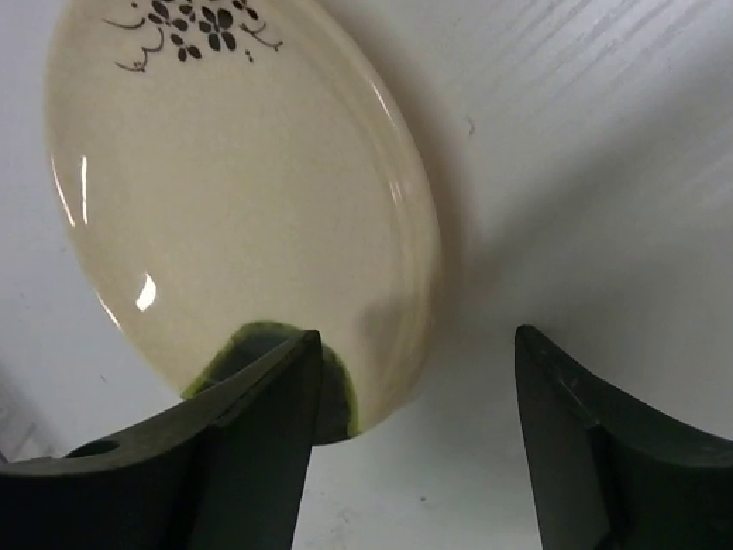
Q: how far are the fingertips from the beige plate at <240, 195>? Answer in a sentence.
Measured from the fingertips, the beige plate at <240, 195> is 7.3 centimeters away.
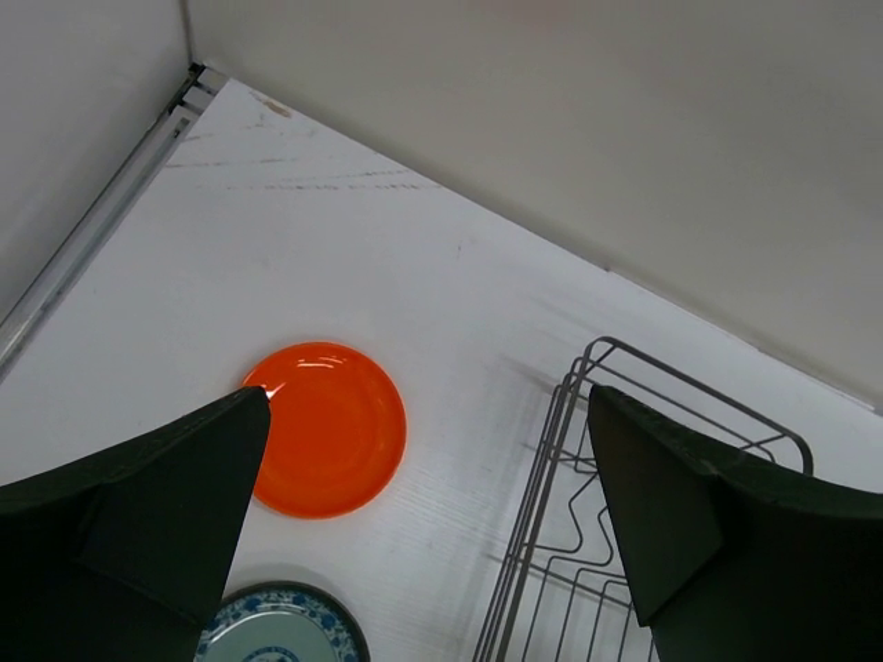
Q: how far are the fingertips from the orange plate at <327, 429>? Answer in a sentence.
Measured from the fingertips, the orange plate at <327, 429> is 34.8 centimeters away.
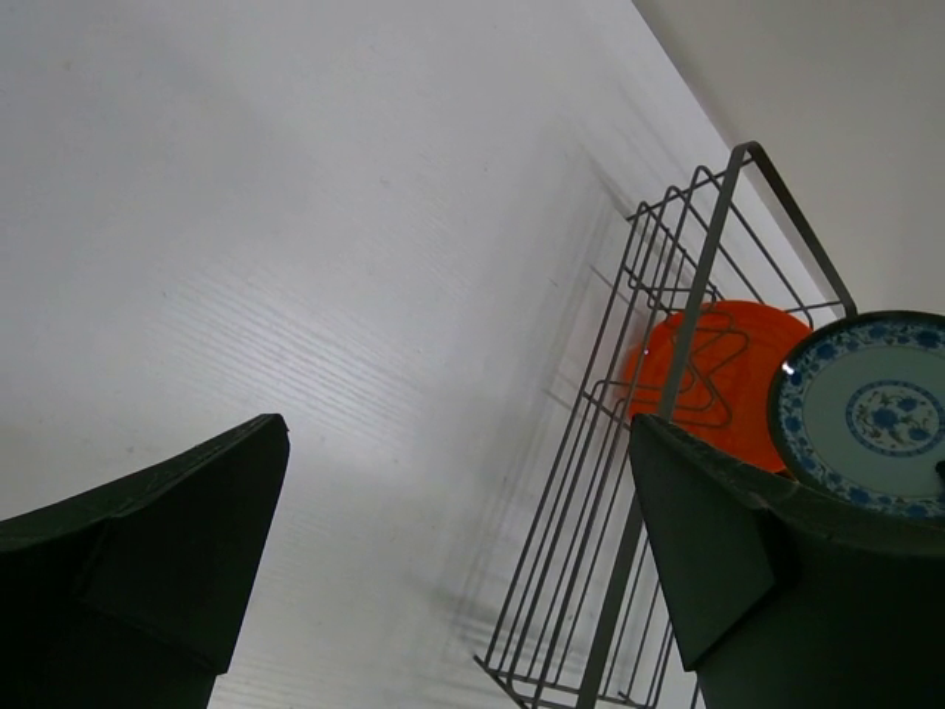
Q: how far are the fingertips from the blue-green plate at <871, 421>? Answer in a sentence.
Measured from the fingertips, the blue-green plate at <871, 421> is 33.5 centimeters away.
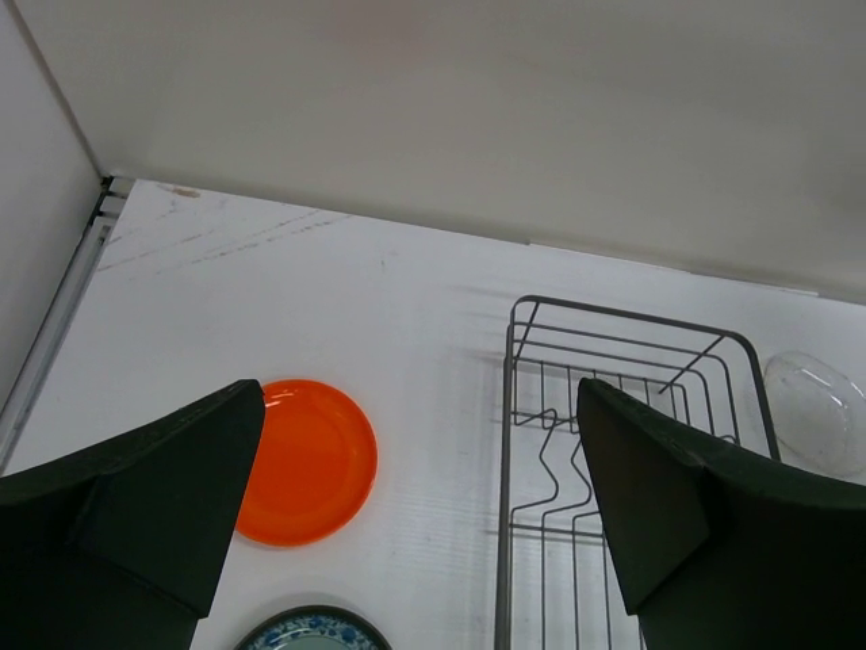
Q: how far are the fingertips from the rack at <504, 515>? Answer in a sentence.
Measured from the fingertips, the rack at <504, 515> is 37.3 centimeters away.
